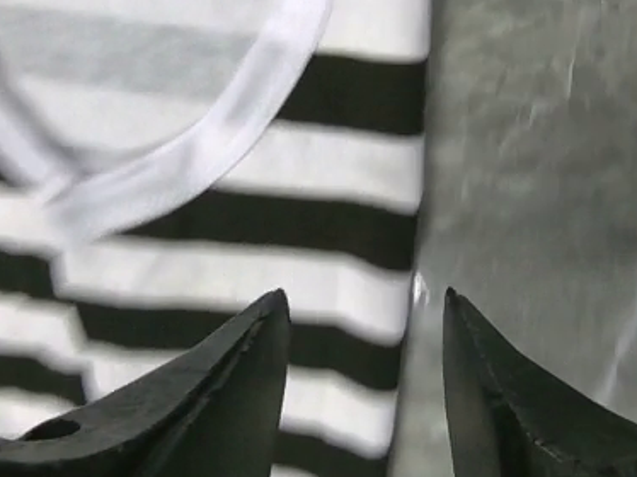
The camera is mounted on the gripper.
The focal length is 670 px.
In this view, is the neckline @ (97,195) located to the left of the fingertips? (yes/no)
yes

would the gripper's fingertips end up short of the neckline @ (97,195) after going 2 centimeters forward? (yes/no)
yes

